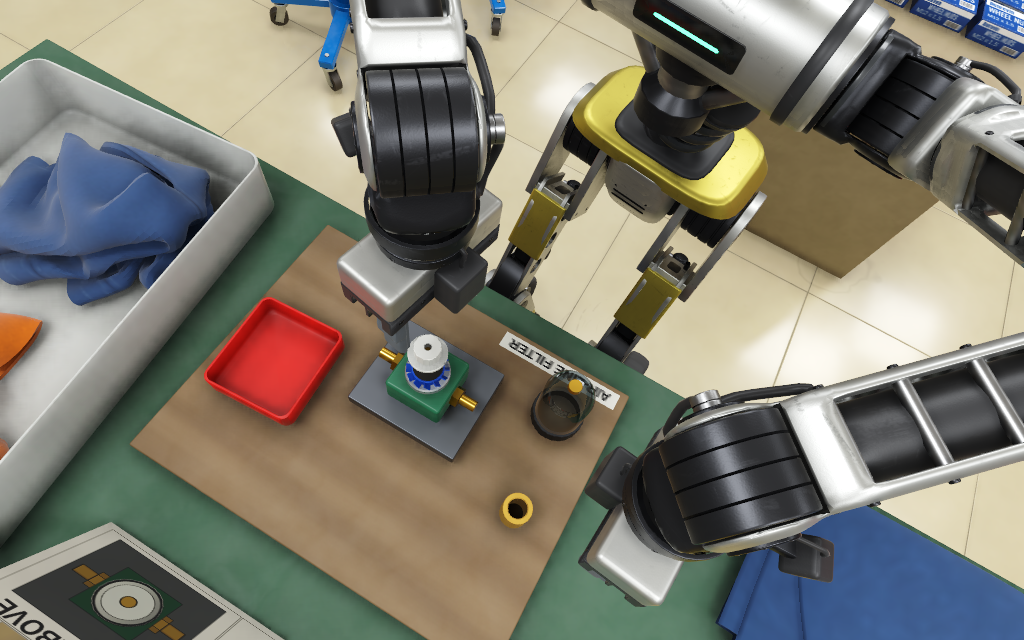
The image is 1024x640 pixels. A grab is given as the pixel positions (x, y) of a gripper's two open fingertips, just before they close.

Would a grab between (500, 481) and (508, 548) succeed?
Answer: Yes

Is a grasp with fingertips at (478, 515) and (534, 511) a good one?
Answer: No

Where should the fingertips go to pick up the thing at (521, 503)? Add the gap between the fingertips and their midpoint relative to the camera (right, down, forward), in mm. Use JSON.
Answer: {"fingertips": [[505, 484], [507, 543]], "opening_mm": 58, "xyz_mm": [-5, 196, 600]}

